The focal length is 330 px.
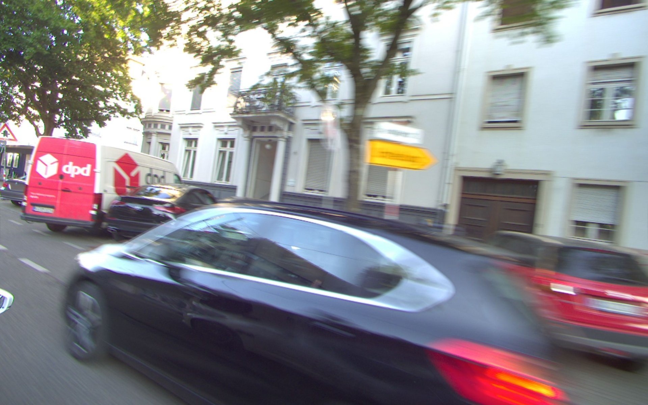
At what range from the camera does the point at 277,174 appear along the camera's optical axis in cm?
1418

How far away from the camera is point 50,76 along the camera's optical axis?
43.2 feet

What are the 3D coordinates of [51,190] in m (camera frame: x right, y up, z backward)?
(-6.94, 0.52, -8.44)

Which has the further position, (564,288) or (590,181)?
(590,181)

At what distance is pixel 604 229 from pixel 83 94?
20.4 m

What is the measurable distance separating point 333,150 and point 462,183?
7.12 metres

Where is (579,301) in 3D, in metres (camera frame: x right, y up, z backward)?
(3.01, -1.03, -3.95)

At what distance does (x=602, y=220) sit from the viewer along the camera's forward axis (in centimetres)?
883

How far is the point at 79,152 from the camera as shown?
27.8 ft

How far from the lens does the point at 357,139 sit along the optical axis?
662cm

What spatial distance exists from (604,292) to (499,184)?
6.92 m

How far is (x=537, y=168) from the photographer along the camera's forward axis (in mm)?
9586

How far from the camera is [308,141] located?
1401cm

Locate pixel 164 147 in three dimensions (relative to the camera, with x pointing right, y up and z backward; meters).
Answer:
(-11.26, 4.30, -23.29)

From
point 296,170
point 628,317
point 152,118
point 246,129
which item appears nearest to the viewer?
point 628,317

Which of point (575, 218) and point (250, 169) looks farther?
point (250, 169)

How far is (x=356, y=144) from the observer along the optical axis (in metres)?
6.63

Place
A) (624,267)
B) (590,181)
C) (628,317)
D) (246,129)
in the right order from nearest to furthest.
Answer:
1. (628,317)
2. (624,267)
3. (590,181)
4. (246,129)

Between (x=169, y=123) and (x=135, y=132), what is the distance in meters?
16.8

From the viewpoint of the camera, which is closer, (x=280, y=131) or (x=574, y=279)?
(x=574, y=279)

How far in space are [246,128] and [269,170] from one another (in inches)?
94.8

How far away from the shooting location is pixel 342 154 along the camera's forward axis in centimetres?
1300

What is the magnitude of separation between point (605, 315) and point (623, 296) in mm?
293
